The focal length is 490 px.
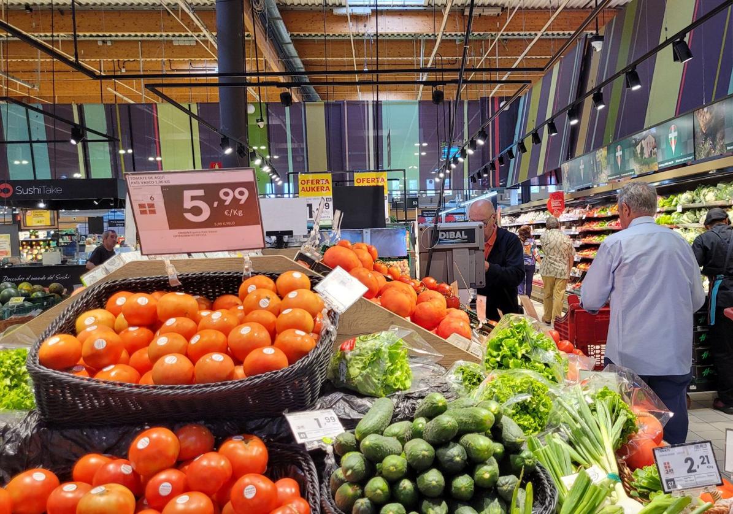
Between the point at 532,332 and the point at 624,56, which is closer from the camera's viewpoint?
the point at 532,332

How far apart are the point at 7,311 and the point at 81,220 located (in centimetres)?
2321

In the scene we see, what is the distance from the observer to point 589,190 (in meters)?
9.59

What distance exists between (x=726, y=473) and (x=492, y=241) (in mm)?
2954

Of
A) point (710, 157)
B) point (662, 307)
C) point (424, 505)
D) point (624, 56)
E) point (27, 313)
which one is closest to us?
point (424, 505)

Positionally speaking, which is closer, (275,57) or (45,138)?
(275,57)

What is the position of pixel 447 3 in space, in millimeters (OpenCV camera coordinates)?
(1440, -4499, 8656)

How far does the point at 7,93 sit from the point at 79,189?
18.0 ft

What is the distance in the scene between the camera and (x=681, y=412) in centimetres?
286

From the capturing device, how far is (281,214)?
23.8 feet

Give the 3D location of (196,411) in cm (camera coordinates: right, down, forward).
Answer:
(-48, 44, 137)

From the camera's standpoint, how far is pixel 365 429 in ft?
4.00

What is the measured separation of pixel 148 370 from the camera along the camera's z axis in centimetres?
153

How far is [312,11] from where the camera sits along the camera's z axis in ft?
34.8

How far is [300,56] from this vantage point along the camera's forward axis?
41.8 ft

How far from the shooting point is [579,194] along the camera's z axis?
10047 millimetres

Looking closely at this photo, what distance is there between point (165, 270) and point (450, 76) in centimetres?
1437

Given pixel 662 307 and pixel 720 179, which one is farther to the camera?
pixel 720 179

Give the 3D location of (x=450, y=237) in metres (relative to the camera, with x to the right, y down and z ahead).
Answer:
(0.63, -0.14, 3.63)

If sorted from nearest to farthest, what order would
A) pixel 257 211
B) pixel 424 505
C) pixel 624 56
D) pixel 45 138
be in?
1. pixel 424 505
2. pixel 257 211
3. pixel 624 56
4. pixel 45 138

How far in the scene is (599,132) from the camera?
31.9 ft

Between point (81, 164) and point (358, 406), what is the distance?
16212 millimetres

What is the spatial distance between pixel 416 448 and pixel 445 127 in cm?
1541
